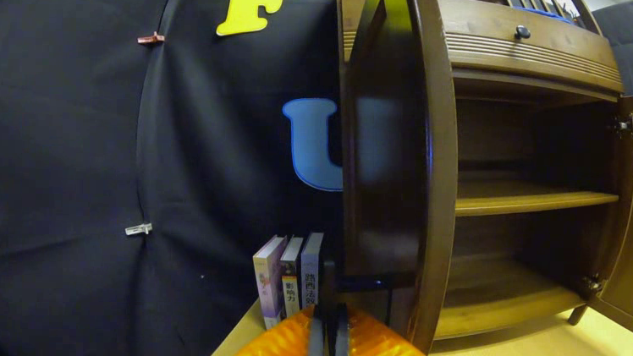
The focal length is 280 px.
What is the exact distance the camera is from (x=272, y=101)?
653 millimetres

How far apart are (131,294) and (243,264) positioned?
488mm

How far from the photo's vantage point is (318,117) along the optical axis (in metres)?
0.630

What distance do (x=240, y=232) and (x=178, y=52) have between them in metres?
0.615

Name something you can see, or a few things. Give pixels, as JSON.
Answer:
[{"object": "small dark knob", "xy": [523, 33]}]

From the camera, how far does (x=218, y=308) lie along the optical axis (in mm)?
717

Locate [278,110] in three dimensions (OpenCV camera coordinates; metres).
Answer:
(-0.095, -0.191, 0.652)

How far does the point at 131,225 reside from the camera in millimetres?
693

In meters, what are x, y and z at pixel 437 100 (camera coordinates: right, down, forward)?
(0.044, -0.032, 0.088)

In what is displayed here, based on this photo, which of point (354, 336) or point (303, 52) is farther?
point (303, 52)

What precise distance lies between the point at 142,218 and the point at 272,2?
0.851 meters

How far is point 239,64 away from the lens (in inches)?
26.12

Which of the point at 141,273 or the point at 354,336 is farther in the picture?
the point at 141,273

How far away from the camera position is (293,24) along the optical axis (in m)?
0.636

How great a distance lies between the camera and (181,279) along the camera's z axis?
713 mm

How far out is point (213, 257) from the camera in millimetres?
700

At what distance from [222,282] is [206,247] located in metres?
0.130
